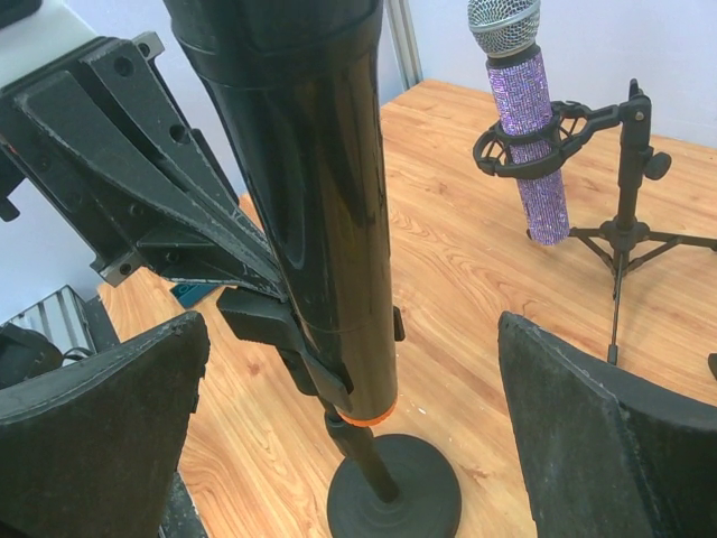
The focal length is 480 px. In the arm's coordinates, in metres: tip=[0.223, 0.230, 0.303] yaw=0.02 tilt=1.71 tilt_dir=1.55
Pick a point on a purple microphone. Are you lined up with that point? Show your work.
Purple microphone: at (512, 28)
Going straight down, the gripper lands at: (347, 324)
Error right in the picture ≈ 0.106 m
Error up in the picture ≈ 0.258 m
Picture right, in the arm's axes = (cos(yaw), sin(yaw)) = (cos(0.02), sin(0.02)) = (1.000, 0.020)
Picture up, in the arm's axes = (-sin(yaw), cos(yaw)) = (-0.020, 1.000)
Move = error right × picture right + error up × picture up = 0.106 × (1.000, 0.020) + 0.258 × (-0.020, 1.000) = (0.101, 0.260) m
New position = tip + move = (0.223, 0.230) + (0.101, 0.260) = (0.324, 0.490) m
Distance to move = √(0.101² + 0.260²) = 0.279 m
Lined up (within 0.02 m)? 0.279 ≥ 0.02, so no
